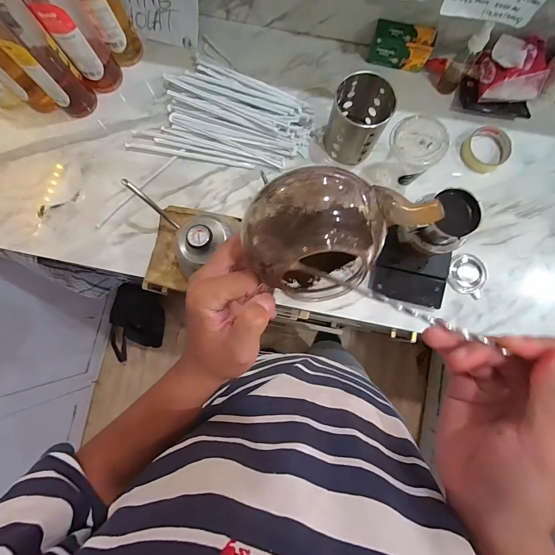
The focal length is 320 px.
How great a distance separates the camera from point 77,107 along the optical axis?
613 mm

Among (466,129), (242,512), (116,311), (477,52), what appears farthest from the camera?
(116,311)

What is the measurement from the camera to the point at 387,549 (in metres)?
0.192

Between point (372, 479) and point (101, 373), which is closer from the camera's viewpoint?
point (372, 479)

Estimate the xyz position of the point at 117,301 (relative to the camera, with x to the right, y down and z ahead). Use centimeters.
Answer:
(-66.5, 9.9, 132.1)

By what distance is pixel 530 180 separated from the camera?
623mm

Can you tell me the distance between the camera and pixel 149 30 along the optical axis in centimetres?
65.4

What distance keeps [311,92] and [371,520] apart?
70.4 centimetres

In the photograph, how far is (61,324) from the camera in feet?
3.416

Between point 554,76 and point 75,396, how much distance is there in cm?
166.4

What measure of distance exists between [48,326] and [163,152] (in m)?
0.728

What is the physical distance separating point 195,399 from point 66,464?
12.8cm

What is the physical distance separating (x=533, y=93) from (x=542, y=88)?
0.047 feet

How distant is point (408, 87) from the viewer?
661 mm

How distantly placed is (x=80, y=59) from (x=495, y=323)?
2.927ft

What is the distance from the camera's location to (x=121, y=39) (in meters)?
0.592

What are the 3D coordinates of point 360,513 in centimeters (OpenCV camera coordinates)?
(5.5, 15.7, 21.1)

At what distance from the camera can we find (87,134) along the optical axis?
645 mm

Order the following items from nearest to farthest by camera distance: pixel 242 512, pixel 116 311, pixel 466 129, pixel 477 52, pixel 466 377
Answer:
pixel 242 512
pixel 466 377
pixel 477 52
pixel 466 129
pixel 116 311

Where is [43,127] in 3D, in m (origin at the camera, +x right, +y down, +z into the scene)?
(-0.465, -0.300, 0.632)

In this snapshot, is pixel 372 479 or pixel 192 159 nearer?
pixel 372 479

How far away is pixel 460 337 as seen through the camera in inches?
7.97

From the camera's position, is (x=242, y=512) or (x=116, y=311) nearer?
(x=242, y=512)
